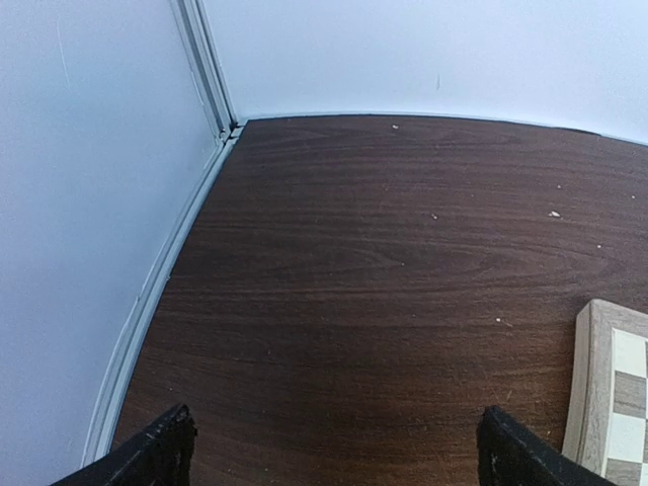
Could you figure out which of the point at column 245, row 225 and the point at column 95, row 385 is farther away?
point at column 245, row 225
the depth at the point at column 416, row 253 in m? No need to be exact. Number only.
0.27
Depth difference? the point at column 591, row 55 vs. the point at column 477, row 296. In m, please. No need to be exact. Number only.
0.07
